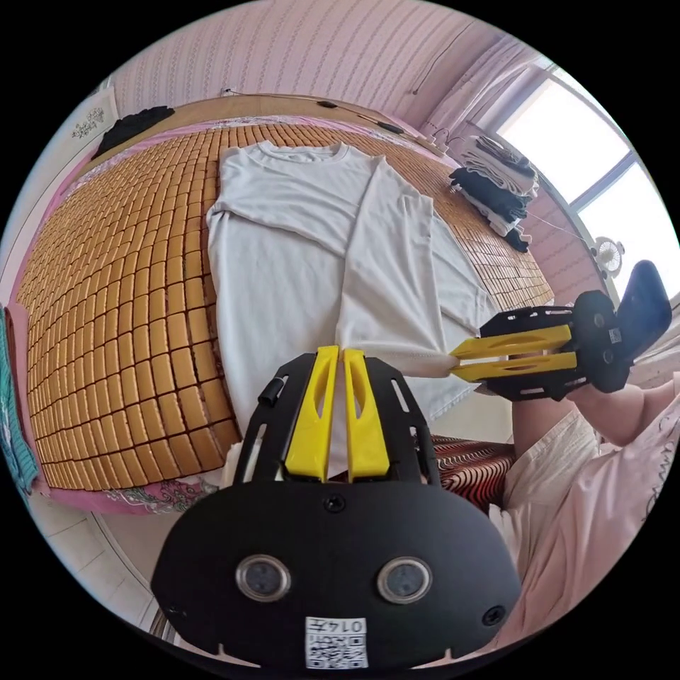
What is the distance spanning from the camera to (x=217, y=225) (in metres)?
0.228

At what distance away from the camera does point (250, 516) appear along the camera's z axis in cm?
4.0

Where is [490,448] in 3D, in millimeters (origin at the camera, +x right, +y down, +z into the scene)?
(380, 256, 388)

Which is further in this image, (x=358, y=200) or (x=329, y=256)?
(x=358, y=200)

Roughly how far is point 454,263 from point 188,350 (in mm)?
486

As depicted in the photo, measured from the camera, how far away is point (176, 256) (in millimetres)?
198

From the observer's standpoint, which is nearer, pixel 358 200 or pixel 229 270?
pixel 229 270

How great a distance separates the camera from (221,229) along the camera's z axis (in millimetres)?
226

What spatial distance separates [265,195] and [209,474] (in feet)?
1.363

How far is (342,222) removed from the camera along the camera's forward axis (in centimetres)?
30.2

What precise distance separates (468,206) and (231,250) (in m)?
0.845

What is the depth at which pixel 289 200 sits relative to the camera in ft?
0.938

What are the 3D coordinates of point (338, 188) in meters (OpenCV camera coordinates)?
(-0.007, -0.330, 0.339)

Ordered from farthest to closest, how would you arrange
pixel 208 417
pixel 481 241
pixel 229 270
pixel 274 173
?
pixel 481 241
pixel 274 173
pixel 229 270
pixel 208 417

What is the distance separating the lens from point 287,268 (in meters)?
0.245

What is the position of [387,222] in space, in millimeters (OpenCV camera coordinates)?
(89, -244, 341)

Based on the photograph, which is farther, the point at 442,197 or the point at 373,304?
the point at 442,197

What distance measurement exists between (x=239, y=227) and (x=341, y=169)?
12.86 inches

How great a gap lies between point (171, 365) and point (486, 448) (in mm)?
640

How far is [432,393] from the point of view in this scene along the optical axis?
0.886ft

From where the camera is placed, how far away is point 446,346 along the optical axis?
0.945ft

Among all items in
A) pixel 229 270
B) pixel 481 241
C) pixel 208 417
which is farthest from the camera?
pixel 481 241

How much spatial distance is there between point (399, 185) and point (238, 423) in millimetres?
624
